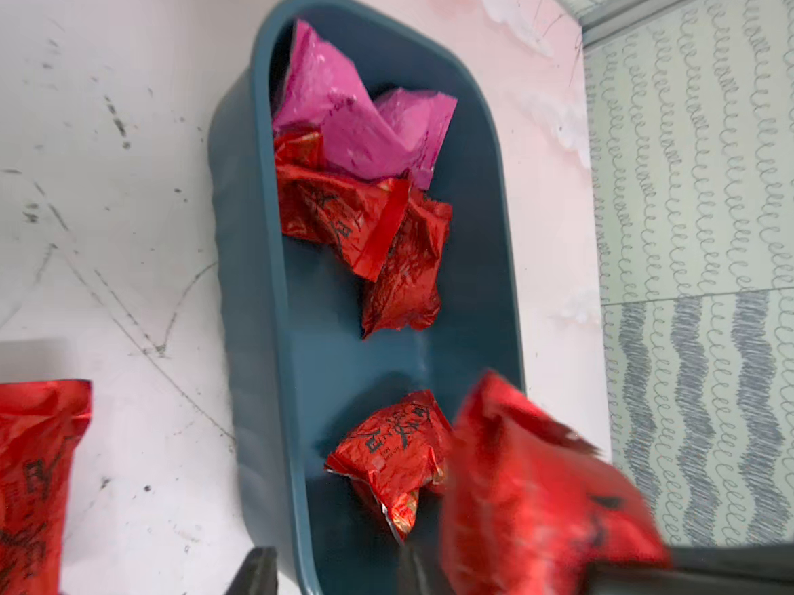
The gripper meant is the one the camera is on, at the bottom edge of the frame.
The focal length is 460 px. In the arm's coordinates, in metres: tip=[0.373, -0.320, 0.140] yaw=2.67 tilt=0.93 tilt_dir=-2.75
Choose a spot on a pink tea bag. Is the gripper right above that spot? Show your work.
Pink tea bag: pixel (359, 122)
Spot straight below the gripper: (143, 492)
Gap right in the picture: about 0.061 m
Gap up in the picture: about 0.149 m
Picture right, in the arm's axes = (cos(yaw), sin(yaw)) = (cos(2.67), sin(2.67)) = (-0.891, 0.454)
Picture up, in the arm's axes = (-sin(yaw), cos(yaw)) = (-0.454, -0.891)
Move = gap right * picture right + gap up * picture up = 0.061 * (-0.891, 0.454) + 0.149 * (-0.454, -0.891) = (-0.122, -0.105) m
Goal = tip + move = (0.373, -0.320) + (-0.122, -0.105) = (0.251, -0.425) m
Length of the move = sqrt((-0.122)^2 + (-0.105)^2) = 0.161 m
Lined up (within 0.02 m)? 0.161 >= 0.02, so no
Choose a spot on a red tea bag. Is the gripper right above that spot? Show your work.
Red tea bag: pixel (542, 528)
Spot straight below the gripper: (143, 492)
Gap right in the picture: about 0.028 m
Gap up in the picture: about 0.010 m, after correcting for the viewing angle (in raw pixels, the point is below the landing spot)
Picture right, in the arm's axes = (cos(yaw), sin(yaw)) = (cos(2.67), sin(2.67)) = (-0.891, 0.454)
Picture up, in the arm's axes = (-sin(yaw), cos(yaw)) = (-0.454, -0.891)
Move = gap right * picture right + gap up * picture up = 0.028 * (-0.891, 0.454) + 0.010 * (-0.454, -0.891) = (-0.029, 0.004) m
Goal = tip + move = (0.373, -0.320) + (-0.029, 0.004) = (0.344, -0.316) m
Length of the move = sqrt((-0.029)^2 + 0.004^2) = 0.029 m
Lined up (within 0.02 m)? 0.029 >= 0.02, so no
